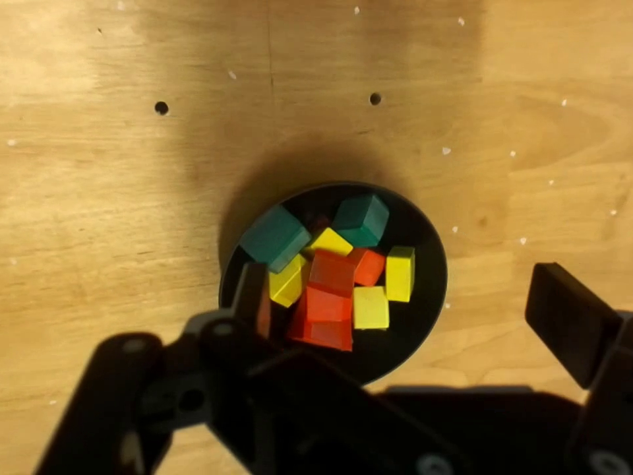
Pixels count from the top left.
(1) For the surface at [496, 267] and the surface at [235, 206], how much farther from the camera is the first? No need to be exact.
Solution: About 7 cm
(2) What distance is the blocks located at [328, 303] from the camera at? No need to be exact.
Solution: About 37 cm
(3) Depth estimate for the surface at [179, 388], please. No need to be exact.
Solution: About 11 cm
